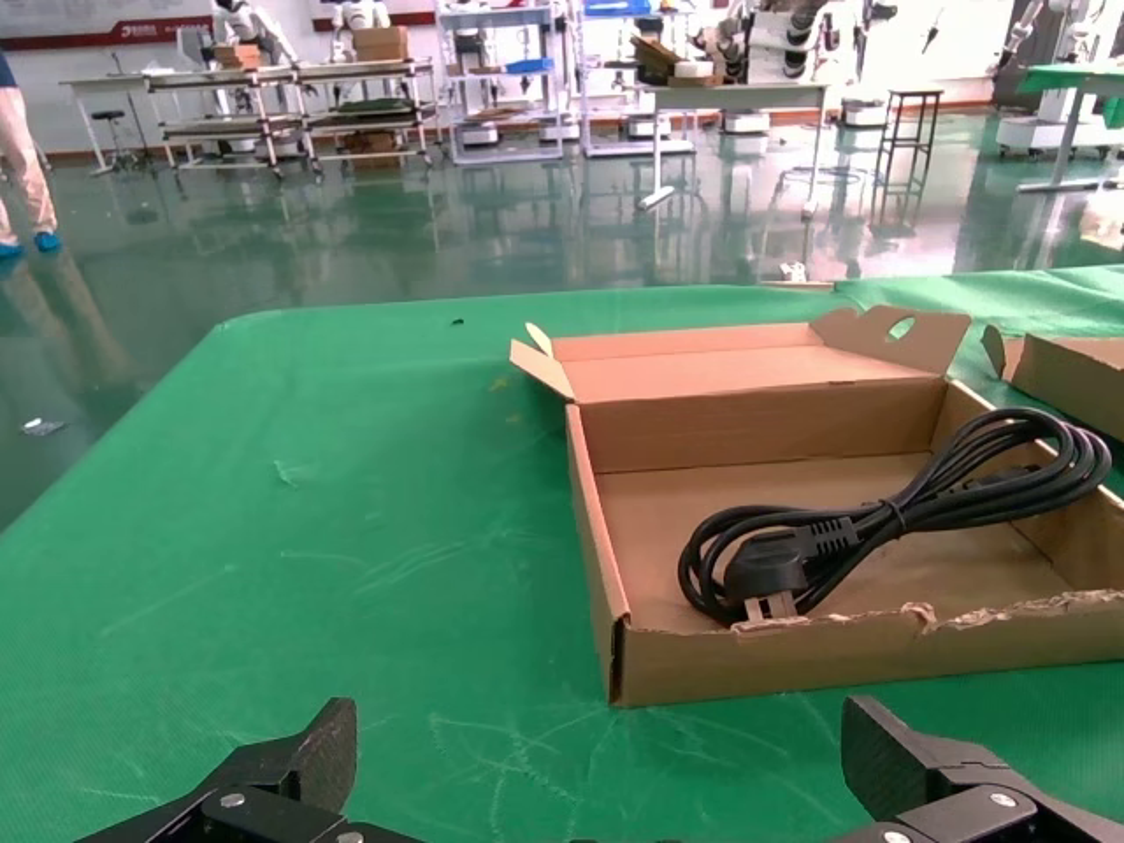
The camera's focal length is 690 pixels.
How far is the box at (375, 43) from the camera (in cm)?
436.1
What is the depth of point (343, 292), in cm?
282.3
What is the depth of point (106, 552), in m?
0.412
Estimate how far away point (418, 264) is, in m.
3.073
